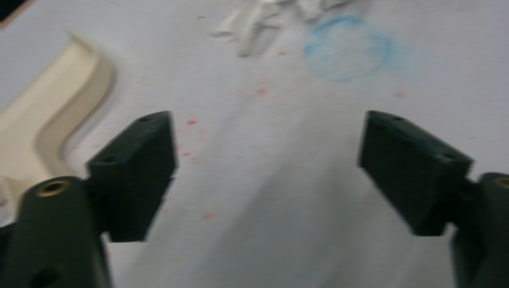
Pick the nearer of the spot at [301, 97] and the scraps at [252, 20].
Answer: The spot at [301, 97] is in front.
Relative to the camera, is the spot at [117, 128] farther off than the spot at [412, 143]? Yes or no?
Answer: yes
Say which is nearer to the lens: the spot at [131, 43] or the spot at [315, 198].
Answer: The spot at [315, 198] is closest.
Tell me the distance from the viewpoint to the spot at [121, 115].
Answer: Maybe 17.8 centimetres.
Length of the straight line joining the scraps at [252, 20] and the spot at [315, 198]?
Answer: That's roughly 13.2 centimetres.
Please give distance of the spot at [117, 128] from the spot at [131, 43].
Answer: ~8.4 centimetres
